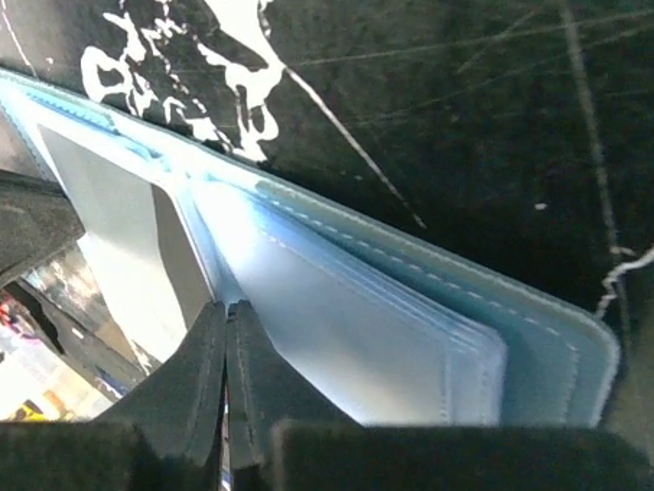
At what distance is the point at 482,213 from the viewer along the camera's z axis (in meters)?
0.087

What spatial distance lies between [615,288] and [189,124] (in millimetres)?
75

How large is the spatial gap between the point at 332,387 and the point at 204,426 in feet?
0.214

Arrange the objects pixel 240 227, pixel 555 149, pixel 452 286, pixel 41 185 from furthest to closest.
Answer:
pixel 41 185 > pixel 240 227 > pixel 452 286 > pixel 555 149

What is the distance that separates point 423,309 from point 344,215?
0.063 feet

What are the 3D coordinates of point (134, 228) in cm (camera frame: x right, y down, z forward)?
(-4.9, -0.4, 15.4)

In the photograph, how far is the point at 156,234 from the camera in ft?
0.481

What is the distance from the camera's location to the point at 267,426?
0.250ft

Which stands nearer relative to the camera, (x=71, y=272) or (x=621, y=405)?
(x=621, y=405)

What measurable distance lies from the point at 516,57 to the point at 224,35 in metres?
0.044

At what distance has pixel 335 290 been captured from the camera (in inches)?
4.41

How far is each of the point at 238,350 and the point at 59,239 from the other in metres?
0.091

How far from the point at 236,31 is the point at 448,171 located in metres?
0.036

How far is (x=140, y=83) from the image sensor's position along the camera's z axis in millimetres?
116

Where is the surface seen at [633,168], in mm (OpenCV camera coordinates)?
(31, -8, 69)

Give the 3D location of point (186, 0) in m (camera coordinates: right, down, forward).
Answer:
(-0.021, -0.037, 0.091)

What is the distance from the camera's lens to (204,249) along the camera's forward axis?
5.21 inches

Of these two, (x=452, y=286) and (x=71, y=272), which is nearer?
(x=452, y=286)

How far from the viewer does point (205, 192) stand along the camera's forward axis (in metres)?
0.120

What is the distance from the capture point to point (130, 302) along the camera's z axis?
0.201m

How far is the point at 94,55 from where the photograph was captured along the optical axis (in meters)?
0.118

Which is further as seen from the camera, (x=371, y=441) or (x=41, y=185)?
(x=41, y=185)

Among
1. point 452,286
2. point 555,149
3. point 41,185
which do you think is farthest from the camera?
point 41,185
